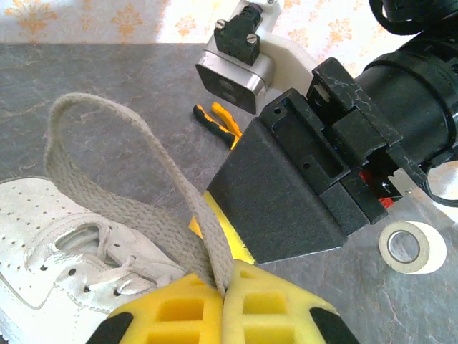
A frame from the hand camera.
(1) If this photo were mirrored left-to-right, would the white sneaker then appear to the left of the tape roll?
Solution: no
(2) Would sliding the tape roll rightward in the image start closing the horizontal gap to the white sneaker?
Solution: no
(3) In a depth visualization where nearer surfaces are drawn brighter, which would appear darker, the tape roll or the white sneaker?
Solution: the tape roll
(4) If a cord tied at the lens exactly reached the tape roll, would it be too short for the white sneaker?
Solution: no
